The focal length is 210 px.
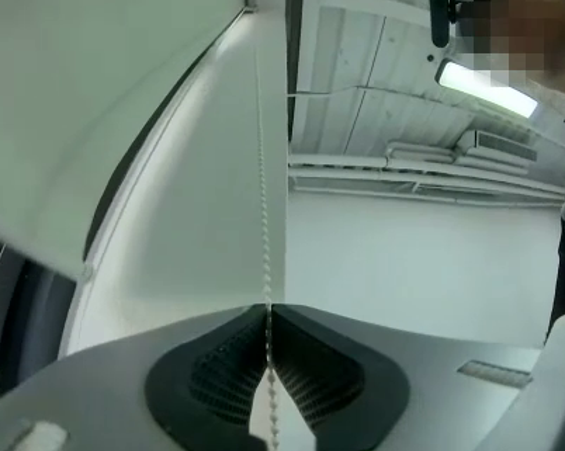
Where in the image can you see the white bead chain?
(264,187)

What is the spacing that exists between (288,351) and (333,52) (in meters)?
1.667

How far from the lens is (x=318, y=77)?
133.8cm

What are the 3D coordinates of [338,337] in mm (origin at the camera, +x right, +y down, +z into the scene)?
(22, 44, 78)

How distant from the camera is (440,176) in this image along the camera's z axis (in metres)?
1.808

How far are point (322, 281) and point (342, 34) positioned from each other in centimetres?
177.3

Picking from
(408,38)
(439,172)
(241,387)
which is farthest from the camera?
(439,172)

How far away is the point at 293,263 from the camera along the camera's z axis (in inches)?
67.22

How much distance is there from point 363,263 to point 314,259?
0.425 m

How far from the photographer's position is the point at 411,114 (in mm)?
1555

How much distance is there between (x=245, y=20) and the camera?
25.42 inches

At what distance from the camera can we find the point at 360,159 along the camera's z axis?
5.406 ft

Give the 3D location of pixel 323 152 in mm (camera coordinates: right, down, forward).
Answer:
(416, -713, 2006)

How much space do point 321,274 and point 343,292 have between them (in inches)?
8.91

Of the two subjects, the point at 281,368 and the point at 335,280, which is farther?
the point at 335,280

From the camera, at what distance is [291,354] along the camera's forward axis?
9.4 centimetres

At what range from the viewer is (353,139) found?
72.71 inches
